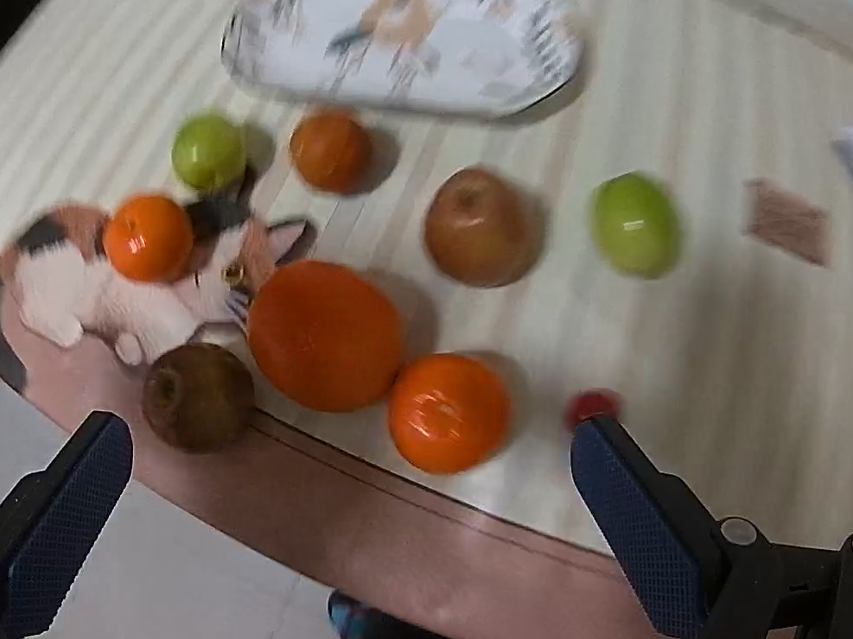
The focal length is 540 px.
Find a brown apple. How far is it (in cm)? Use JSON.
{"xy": [480, 227], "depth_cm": 27.7}
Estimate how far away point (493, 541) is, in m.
0.264
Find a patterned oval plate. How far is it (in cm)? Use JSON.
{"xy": [406, 37], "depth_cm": 39.4}
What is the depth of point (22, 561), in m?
0.065
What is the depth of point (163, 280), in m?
0.347
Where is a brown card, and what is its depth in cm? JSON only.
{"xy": [786, 223], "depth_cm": 28.9}
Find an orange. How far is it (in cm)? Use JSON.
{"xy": [149, 237], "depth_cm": 32.8}
